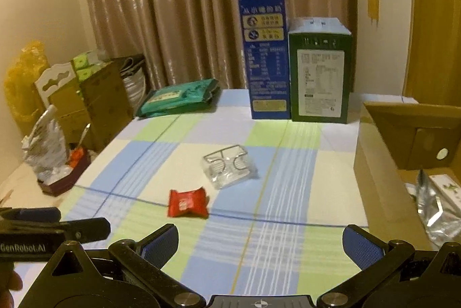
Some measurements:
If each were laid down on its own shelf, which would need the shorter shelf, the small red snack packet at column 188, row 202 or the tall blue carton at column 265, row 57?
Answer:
the small red snack packet
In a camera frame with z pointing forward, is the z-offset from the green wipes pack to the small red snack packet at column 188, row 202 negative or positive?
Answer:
negative
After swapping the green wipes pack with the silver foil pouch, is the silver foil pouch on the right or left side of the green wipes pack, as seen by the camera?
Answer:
left
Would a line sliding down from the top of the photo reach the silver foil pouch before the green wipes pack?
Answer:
no
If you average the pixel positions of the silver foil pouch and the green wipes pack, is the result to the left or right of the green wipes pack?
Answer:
right
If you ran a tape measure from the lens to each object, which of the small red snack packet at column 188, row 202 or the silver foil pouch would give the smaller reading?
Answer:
the silver foil pouch
